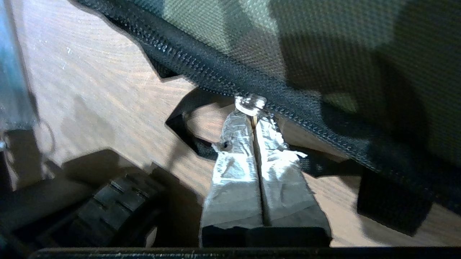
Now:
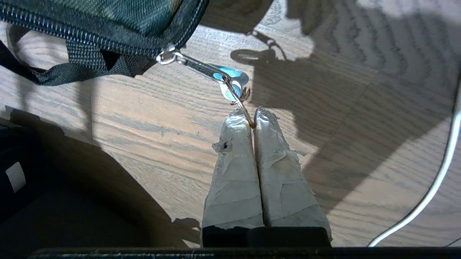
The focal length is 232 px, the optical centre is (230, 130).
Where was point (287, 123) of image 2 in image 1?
out of view
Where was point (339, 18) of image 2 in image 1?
out of view
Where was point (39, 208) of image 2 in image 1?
out of view
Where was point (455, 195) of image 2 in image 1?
out of view
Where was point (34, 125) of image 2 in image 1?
[170, 185]
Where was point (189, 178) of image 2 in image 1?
out of view
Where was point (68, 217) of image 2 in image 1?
out of view
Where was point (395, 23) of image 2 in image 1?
out of view
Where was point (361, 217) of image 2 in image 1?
out of view
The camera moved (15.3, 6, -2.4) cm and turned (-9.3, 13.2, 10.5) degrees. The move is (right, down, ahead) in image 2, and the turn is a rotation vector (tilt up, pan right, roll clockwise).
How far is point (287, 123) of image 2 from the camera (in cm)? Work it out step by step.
Match in image 1: out of view, so can't triangulate
Estimated depth: about 30.6 cm
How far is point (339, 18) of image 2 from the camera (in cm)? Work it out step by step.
Match in image 1: out of view, so can't triangulate
Estimated depth: about 23.2 cm
